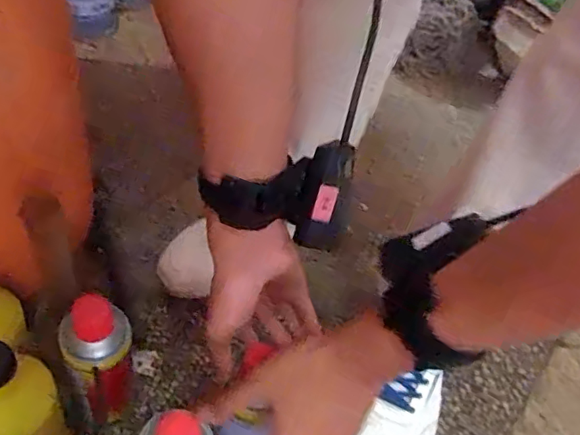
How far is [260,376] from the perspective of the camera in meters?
0.367

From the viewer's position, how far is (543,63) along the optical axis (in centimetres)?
44.4

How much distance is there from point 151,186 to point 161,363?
277 millimetres

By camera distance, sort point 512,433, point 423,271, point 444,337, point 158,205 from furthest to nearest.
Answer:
1. point 158,205
2. point 512,433
3. point 423,271
4. point 444,337

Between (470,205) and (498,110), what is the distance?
8.1cm

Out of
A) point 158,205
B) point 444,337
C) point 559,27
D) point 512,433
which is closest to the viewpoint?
point 444,337

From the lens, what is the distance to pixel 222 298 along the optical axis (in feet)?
1.276

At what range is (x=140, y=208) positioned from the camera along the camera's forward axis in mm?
749

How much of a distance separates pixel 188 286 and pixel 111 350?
0.563 ft

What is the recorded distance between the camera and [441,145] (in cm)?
105.8

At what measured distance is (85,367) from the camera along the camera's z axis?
44.1 cm

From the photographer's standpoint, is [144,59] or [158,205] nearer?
[158,205]

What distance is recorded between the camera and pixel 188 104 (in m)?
0.837

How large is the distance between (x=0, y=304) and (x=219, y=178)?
24.9 centimetres

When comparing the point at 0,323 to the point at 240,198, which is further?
the point at 0,323

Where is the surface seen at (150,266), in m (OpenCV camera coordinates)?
(-0.191, 0.067, 0.707)

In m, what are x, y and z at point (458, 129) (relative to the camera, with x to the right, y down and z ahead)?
(0.305, -0.161, 1.048)

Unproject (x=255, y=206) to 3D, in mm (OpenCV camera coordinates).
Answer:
(-24, -7, 345)

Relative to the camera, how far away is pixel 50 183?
46.3 cm

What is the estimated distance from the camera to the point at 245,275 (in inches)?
15.18

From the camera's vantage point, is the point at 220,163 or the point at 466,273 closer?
the point at 466,273

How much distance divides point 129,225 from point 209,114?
0.457 metres

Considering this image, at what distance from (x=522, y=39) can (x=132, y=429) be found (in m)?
0.865
